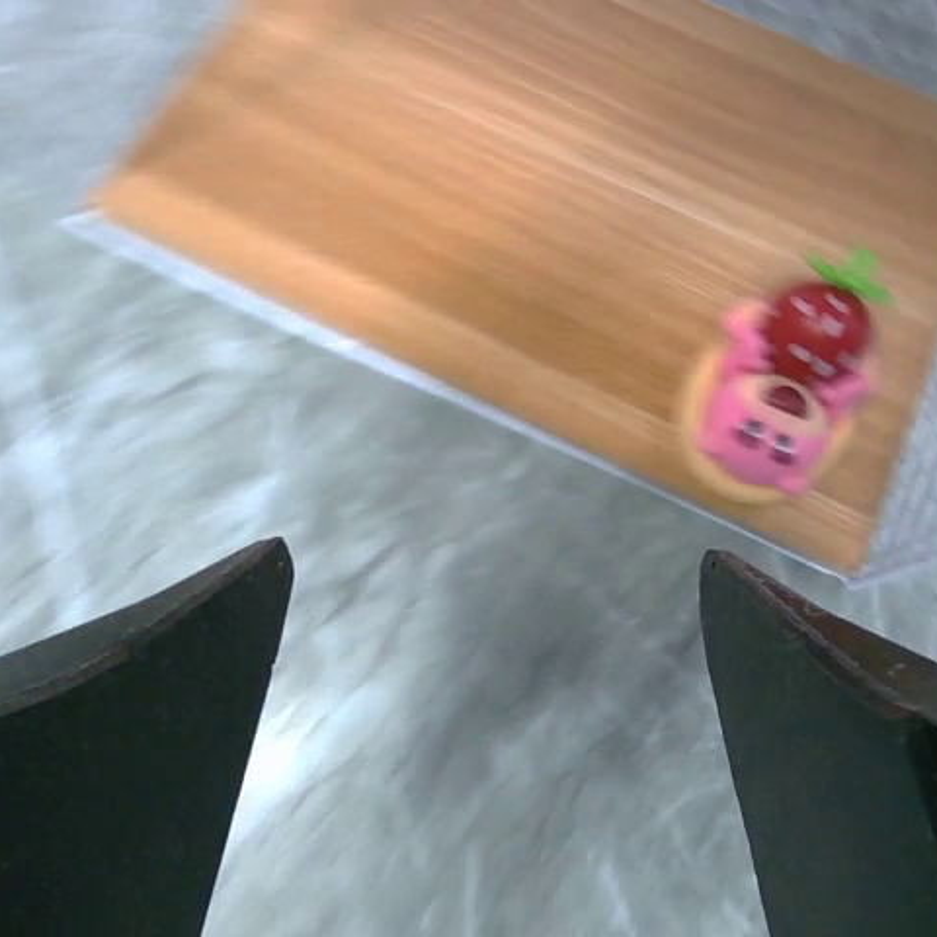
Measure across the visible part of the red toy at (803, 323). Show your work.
True size ≈ 2.8 cm
Edge pixels: (765, 332), (868, 310)
Size in the image = √((868 − 765)² + (332 − 310)²) = 105 px
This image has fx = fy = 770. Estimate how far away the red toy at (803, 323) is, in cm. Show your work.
Distance from the camera = focal length × true size / size in the image = 770 × 2.8 / 105 = 20.5 cm
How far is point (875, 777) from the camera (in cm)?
7.5
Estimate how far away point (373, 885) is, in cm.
22.4
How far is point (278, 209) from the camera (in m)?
0.27
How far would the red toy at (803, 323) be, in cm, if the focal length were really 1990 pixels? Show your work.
Distance from the camera = focal length × true size / size in the image = 1990 × 2.8 / 105 = 53.1 cm
